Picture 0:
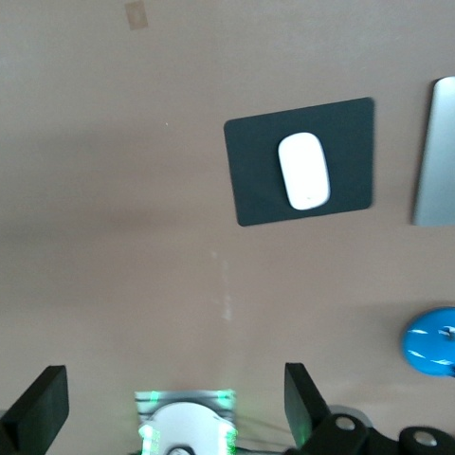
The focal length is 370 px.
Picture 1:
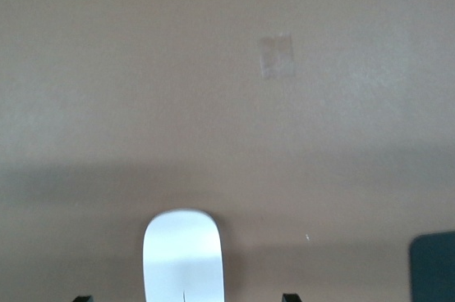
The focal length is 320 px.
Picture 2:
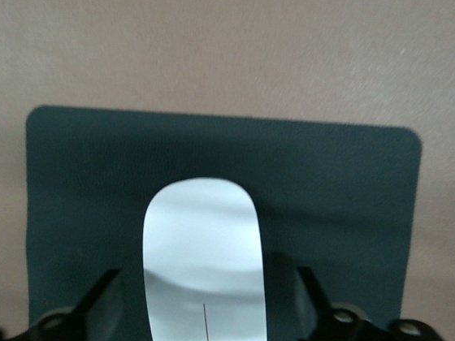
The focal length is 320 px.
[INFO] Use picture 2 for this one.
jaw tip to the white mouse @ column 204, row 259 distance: 0.011 m
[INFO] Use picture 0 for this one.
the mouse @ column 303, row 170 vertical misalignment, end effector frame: Up: 0.117 m
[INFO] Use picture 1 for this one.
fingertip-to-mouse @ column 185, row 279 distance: 0.072 m
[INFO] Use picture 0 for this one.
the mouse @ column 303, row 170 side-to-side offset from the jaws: Right: 0.156 m
